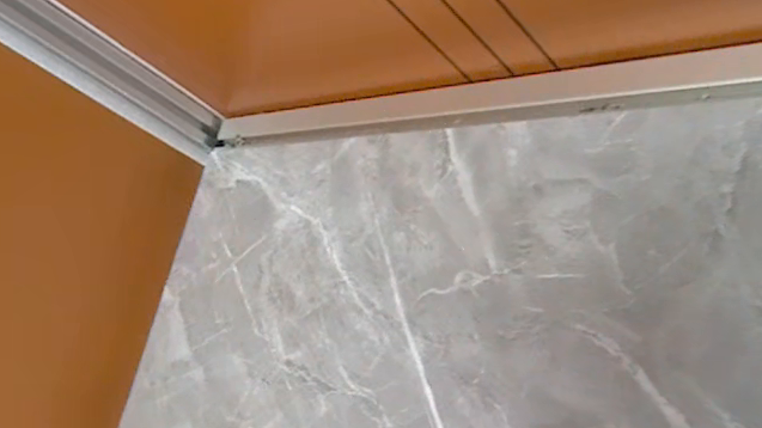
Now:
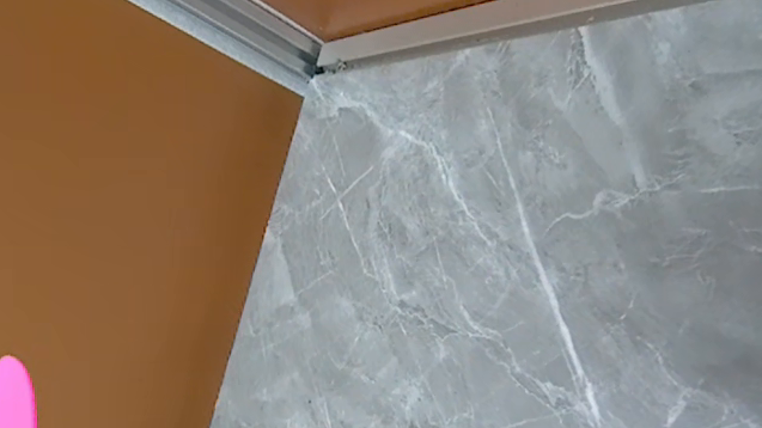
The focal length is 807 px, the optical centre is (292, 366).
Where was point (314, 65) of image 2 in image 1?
[215, 138]
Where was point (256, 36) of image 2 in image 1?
[164, 110]
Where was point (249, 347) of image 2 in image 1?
[144, 399]
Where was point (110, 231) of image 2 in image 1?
[11, 282]
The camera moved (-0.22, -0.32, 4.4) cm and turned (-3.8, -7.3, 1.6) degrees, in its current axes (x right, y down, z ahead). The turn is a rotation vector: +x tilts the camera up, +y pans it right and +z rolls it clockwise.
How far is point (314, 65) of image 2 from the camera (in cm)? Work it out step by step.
Match in image 1: (215, 138)
Lens distortion: small, but non-square pixels can throw off triangulation
Depth ≈ 78.3 cm
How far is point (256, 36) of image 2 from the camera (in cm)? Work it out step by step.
Match in image 1: (164, 110)
Lens distortion: small, but non-square pixels can throw off triangulation
Depth ≈ 75.0 cm
